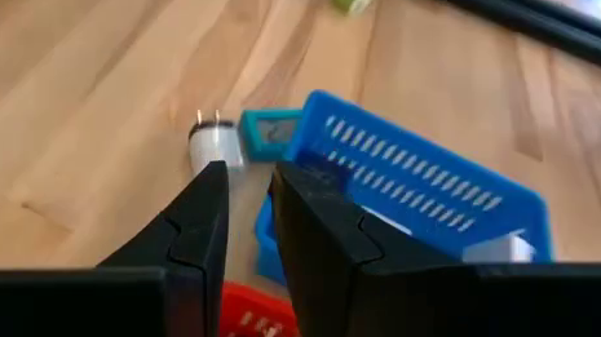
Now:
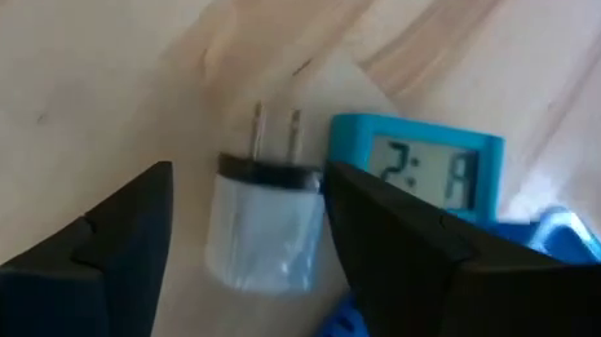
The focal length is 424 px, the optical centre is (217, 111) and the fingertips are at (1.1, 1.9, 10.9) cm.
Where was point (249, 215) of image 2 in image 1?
[201, 141]
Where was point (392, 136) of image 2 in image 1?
[266, 118]
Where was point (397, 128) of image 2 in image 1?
[266, 115]
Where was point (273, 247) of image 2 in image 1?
[215, 151]
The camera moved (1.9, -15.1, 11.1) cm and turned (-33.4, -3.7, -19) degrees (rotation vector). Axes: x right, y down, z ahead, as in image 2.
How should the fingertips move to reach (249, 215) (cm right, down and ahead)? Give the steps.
Match in image 1: (201, 141)
Lens distortion: small
Without the rotation = (201, 141) rotated by (33.4, 3.7, 19) degrees = (264, -125)
Parallax in y = -125 - 215 = -340 px
Pixels from centre = -125 - 111 = -236 px
Depth = (focal length * move down - pixels from centre * move ahead) / parallax = (424 * (-15.1) - (-236) * 11.1) / (-340) = (-6402.4 - (-2619.6)) / (-340) = -3782.8 / (-340) = 11.1 cm
Right of the camera = (x - centre x) * depth / focal length = (249 - 217) * 11.1 / 424 = 0.8 cm
Down from the camera = (y - centre y) * depth / focal length = (215 - 111) * 11.1 / 424 = 2.7 cm
From the fingertips = (right, down, depth) - fingertips = (0.8, 2.7, 11.1) - (1.1, 1.9, 10.9) = (-0.3, 0.8, 0.2) cm
Between the fingers? yes
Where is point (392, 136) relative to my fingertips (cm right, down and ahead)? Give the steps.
Match in image 1: (266, 118)
Lens distortion: small
Without the rotation = (266, 118) rotated by (33.4, 3.7, 19) degrees = (346, -129)
Parallax in y = -129 - 136 = -265 px
Pixels from centre = -129 - 111 = -240 px
Depth = (focal length * move down - pixels from centre * move ahead) / parallax = (424 * (-15.1) - (-240) * 11.1) / (-265) = (-6402.4 - (-2664)) / (-265) = -3738.4 / (-265) = 14.1 cm
Right of the camera = (x - centre x) * depth / focal length = (392 - 217) * 14.1 / 424 = 5.8 cm
Down from the camera = (y - centre y) * depth / focal length = (136 - 111) * 14.1 / 424 = 0.8 cm
From the fingertips = (right, down, depth) - fingertips = (5.8, 0.8, 14.1) - (1.1, 1.9, 10.9) = (4.7, -1.1, 3.2) cm
Between the fingers? no
